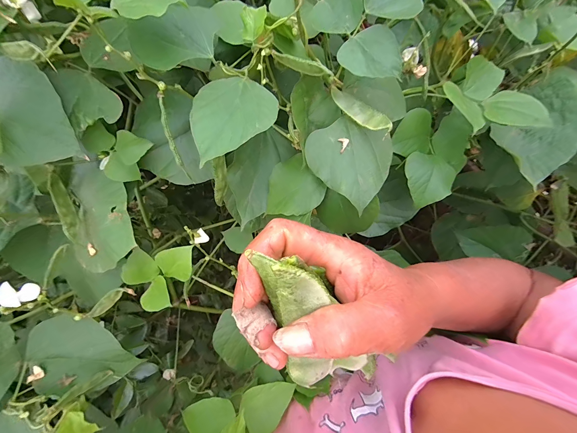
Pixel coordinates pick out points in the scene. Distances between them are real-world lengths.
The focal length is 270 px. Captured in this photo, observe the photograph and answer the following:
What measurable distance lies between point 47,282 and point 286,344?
8.49 inches

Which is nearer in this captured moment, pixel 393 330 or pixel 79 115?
pixel 393 330

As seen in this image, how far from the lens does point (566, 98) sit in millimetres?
334

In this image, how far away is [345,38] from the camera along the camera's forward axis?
8.48 inches

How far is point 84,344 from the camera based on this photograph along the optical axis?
0.835 feet

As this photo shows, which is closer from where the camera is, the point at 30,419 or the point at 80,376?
the point at 30,419

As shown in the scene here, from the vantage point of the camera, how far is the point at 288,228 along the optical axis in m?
0.143

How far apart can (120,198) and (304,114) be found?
0.180m

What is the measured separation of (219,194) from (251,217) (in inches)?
1.45

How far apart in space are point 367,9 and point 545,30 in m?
0.255

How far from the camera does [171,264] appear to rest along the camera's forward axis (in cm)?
26.5

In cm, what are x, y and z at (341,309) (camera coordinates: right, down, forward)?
(2.5, 4.5, 13.2)

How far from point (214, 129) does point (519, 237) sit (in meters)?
0.415

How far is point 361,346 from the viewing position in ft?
0.411

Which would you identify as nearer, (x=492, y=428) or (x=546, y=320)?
(x=492, y=428)

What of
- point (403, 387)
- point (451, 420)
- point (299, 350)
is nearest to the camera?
point (299, 350)

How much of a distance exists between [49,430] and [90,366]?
52 millimetres

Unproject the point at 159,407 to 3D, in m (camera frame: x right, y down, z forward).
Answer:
(-0.175, 0.259, 0.372)

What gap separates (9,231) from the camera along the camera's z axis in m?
0.243

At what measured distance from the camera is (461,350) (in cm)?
25.1

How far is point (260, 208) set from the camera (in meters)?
0.268

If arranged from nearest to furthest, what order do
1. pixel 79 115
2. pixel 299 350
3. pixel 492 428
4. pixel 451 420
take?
1. pixel 299 350
2. pixel 492 428
3. pixel 451 420
4. pixel 79 115

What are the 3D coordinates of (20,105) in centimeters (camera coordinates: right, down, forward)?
(-19.5, -8.1, 19.9)
